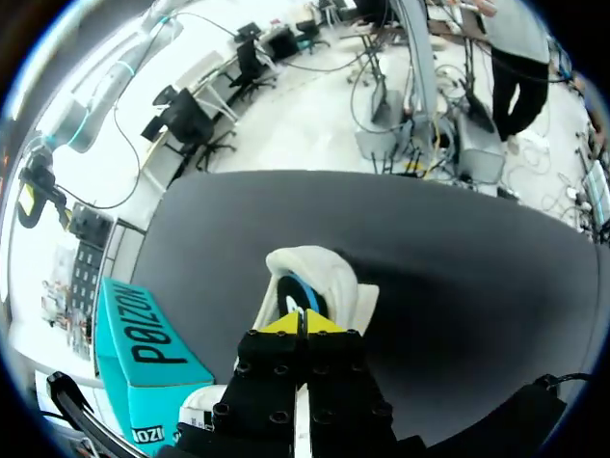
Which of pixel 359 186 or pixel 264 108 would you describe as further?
pixel 264 108

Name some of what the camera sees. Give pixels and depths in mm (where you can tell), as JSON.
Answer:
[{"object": "shoe", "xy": [323, 277], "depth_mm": 134}, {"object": "shoebox", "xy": [141, 335]}, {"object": "blue insole", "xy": [302, 289], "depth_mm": 139}]

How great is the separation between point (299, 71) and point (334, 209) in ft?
10.47

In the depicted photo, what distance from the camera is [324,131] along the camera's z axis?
152.5cm

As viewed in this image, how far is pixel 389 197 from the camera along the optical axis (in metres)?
0.25

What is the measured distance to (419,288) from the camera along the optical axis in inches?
7.36

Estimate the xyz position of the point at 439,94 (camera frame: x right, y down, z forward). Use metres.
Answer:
(0.677, -0.682, 0.689)

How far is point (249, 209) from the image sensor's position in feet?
1.18

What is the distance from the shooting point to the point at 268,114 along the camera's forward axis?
211.0 cm

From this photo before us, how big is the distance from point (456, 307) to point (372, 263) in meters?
0.11

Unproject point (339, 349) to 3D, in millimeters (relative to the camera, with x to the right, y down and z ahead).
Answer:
(15, 51, 75)

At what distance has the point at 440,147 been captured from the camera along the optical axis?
80.3 cm

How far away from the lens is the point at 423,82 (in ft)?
1.85

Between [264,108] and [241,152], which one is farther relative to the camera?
[264,108]

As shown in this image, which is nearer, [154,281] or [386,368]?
[386,368]

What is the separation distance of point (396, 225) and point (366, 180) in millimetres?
81

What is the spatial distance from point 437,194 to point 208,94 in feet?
10.94

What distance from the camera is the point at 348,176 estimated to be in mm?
290
